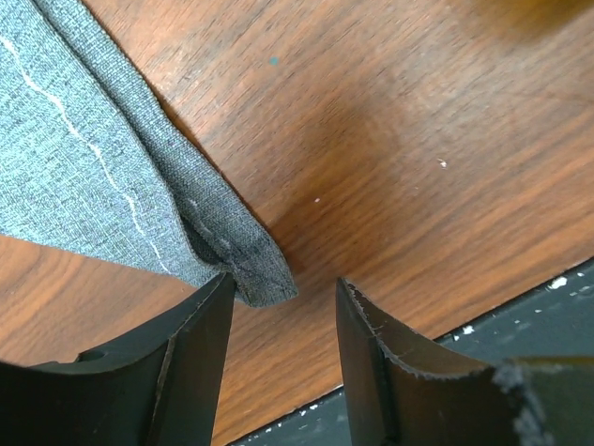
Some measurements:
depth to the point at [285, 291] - 16 centimetres
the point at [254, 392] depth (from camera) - 20 centimetres
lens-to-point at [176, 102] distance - 14 centimetres
